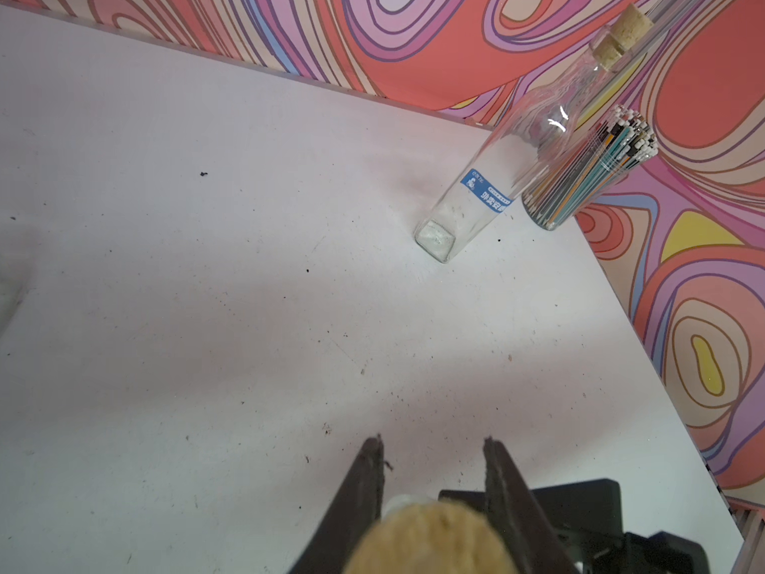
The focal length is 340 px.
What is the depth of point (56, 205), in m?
0.242
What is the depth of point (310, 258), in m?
0.327
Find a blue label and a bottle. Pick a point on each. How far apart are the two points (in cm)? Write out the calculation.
Blue label: at (488, 194), depth ≈ 32.3 cm
Bottle: at (528, 140), depth ≈ 28.5 cm
Gap in the image plane ≈ 4.4 cm
Depth gap = 32.3 − 28.5 = 3.8 cm
Straight-line distance = √(gap in the image plane² + depth gap²) = √(4.4² + 3.8²) = 5.8 cm
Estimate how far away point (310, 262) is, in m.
0.325
